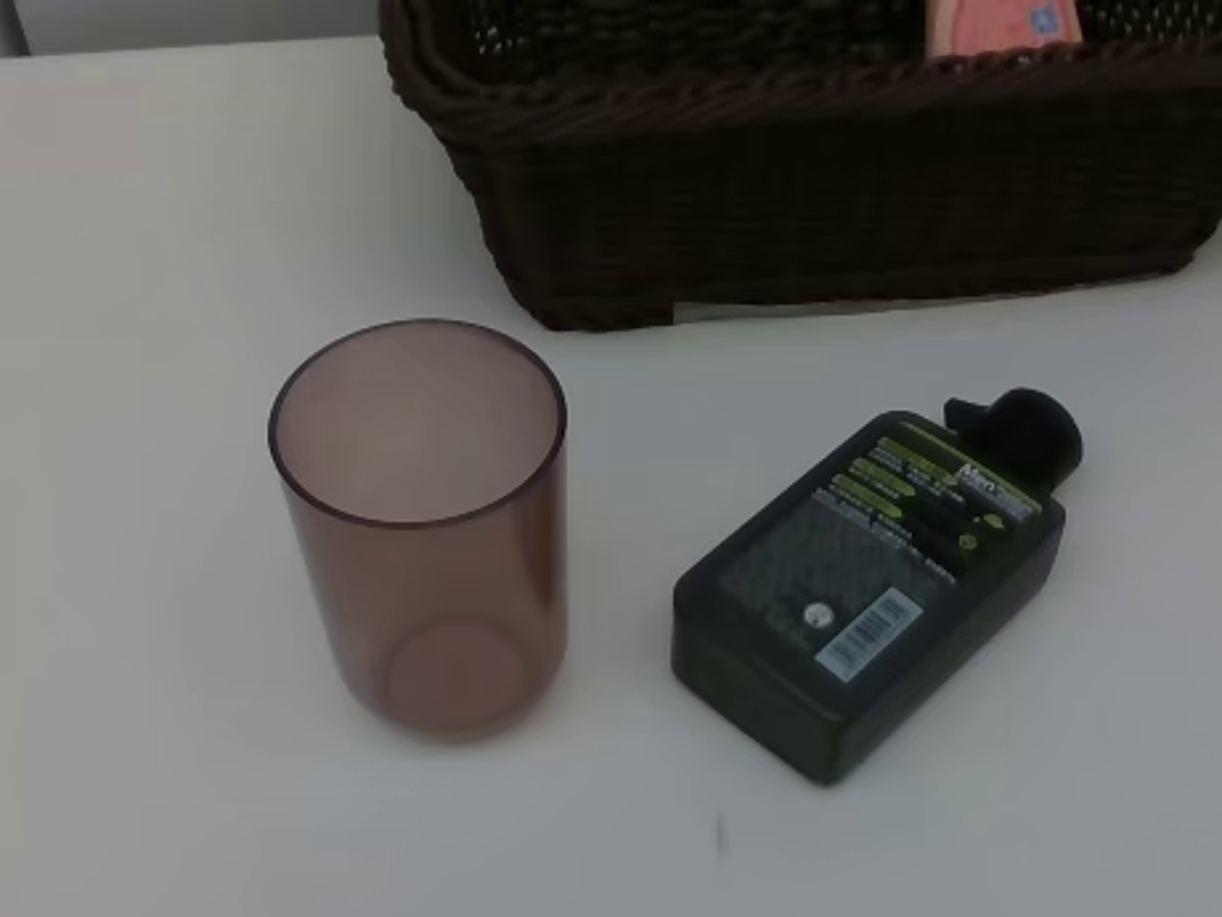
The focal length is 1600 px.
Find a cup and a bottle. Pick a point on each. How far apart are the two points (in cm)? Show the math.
Cup: at (422, 528), depth: about 35.9 cm
Bottle: at (870, 587), depth: about 43.2 cm
Gap across the image: about 11.0 cm
Depth gap = 43.2 - 35.9 = 7.3 cm
Distance = sqrt(gap across the image^2 + depth gap^2) = sqrt(11.0^2 + 7.3^2) = 13.2 cm
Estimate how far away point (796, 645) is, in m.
0.419
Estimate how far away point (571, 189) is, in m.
0.481
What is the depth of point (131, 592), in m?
0.464
